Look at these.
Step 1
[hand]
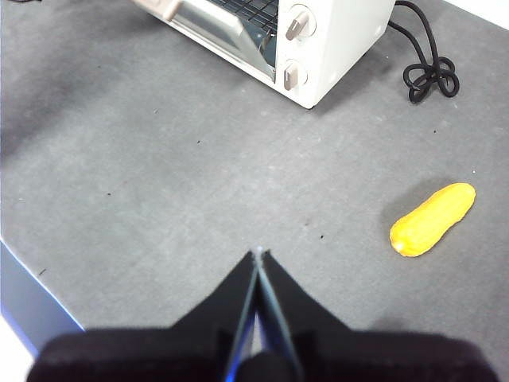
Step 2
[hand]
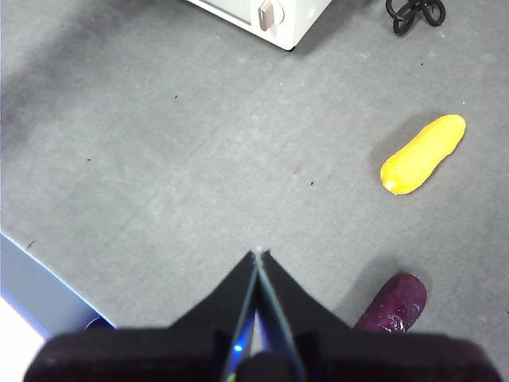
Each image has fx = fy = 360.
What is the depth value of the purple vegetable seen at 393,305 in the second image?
About 34.0 centimetres.

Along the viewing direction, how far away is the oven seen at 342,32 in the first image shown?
About 42.4 centimetres.

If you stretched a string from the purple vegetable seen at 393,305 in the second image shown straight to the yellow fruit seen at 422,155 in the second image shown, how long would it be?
About 16.8 centimetres.

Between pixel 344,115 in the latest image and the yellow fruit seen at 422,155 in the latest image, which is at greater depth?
Pixel 344,115 in the latest image.

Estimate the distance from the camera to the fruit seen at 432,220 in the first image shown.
About 40.9 centimetres.

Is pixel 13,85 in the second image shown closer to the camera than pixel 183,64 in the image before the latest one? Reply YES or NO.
YES.

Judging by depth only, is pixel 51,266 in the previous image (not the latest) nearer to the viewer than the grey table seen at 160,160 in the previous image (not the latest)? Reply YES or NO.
YES.

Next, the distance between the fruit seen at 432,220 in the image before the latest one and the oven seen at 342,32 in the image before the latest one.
About 24.1 centimetres.

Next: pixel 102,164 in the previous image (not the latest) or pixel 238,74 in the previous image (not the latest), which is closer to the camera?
Pixel 102,164 in the previous image (not the latest).

